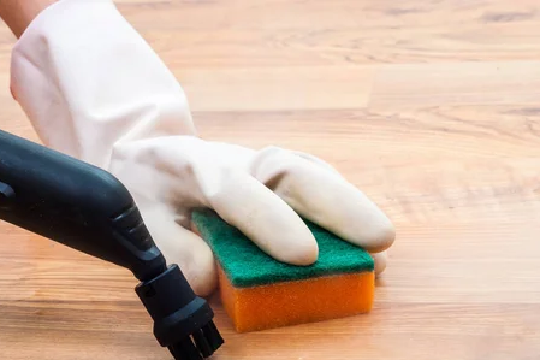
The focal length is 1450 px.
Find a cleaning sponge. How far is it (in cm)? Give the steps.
Pixel: (284, 282)
Endpoints: (219, 265), (373, 294)
Span in the image = sqrt((373 - 219)^2 + (294 - 265)^2) = 157 px
Actual span ≈ 7.7 cm
Distance = focal length * actual span / span in the image = 1450 * 7.7 / 157 = 71.1 cm
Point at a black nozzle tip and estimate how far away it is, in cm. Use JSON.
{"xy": [181, 318], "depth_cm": 68.0}
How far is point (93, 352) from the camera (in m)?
0.719
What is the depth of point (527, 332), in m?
0.702
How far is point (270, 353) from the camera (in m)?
0.708
